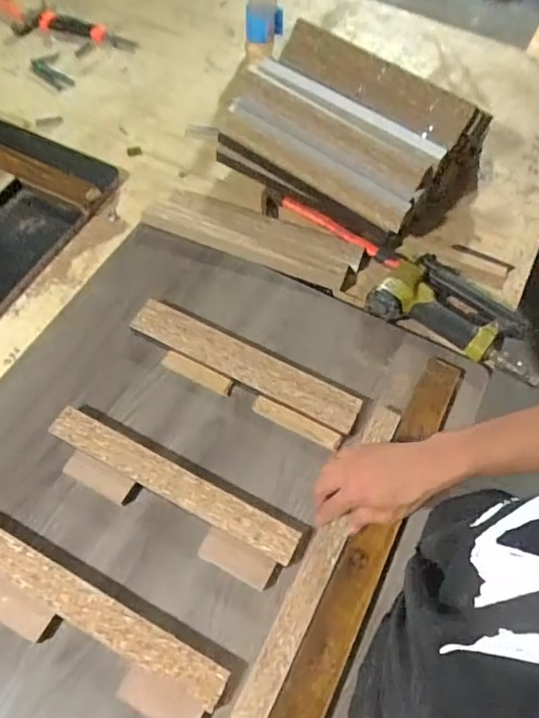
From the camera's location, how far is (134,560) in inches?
22.93

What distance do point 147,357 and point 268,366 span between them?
0.519 ft

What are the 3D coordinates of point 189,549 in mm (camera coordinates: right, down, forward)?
(-88, 210, 593)

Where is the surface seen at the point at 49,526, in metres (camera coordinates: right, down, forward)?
(-0.242, 0.184, 0.592)

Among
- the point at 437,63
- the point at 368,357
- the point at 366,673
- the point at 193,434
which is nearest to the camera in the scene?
the point at 366,673

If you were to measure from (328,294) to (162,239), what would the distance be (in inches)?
10.44

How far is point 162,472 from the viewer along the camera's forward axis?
23.88 inches

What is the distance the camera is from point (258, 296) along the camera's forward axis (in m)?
0.761

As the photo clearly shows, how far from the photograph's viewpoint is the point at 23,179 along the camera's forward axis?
820 millimetres

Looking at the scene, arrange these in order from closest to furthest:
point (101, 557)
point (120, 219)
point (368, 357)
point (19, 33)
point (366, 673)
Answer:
point (366, 673), point (101, 557), point (368, 357), point (120, 219), point (19, 33)

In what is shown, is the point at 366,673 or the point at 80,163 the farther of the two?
the point at 80,163

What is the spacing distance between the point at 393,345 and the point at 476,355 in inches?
4.36

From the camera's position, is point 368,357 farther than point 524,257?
No

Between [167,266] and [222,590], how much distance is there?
1.474 ft

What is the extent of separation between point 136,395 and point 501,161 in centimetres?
75.5

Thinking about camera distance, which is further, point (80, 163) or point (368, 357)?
point (80, 163)

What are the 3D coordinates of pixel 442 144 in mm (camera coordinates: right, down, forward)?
(256, -318, 799)

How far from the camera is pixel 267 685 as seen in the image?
51.5 centimetres

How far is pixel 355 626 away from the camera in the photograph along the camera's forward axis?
552 millimetres

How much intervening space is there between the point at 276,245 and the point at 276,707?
0.579m

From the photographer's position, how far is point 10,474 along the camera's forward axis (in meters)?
0.622

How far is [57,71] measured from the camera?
99.0 centimetres

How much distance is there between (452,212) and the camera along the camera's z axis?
0.907 meters
